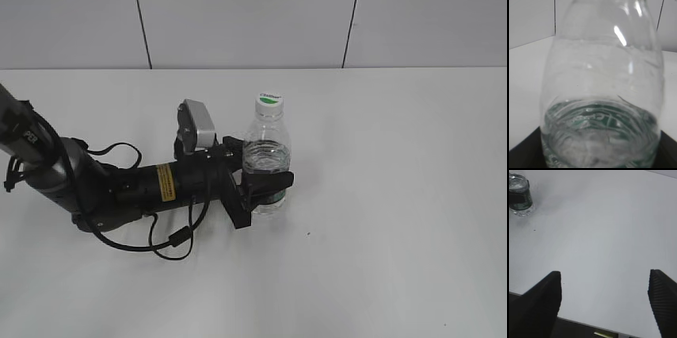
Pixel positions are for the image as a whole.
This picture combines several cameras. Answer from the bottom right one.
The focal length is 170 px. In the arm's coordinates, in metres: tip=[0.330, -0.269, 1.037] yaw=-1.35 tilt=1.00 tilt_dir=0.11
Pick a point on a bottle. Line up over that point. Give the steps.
Bottle: at (527, 201)
Where the gripper would land: (581, 332)
Gap right in the image ≈ -0.156 m
Gap up in the image ≈ 0.288 m
Image right, in the arm's axes = (cos(yaw), sin(yaw)) = (cos(-1.35), sin(-1.35)) = (0.219, -0.976)
Image up, in the arm's axes = (-sin(yaw), cos(yaw)) = (0.976, 0.219)
Move = gap right * image right + gap up * image up = -0.156 * (0.219, -0.976) + 0.288 * (0.976, 0.219) = (0.247, 0.215) m
Target = tip + move = (0.330, -0.269) + (0.247, 0.215) = (0.577, -0.054) m
Distance to move = sqrt(0.247^2 + 0.215^2) = 0.327 m
Lined up before the move (within 0.02 m)? 0.327 >= 0.02, so no
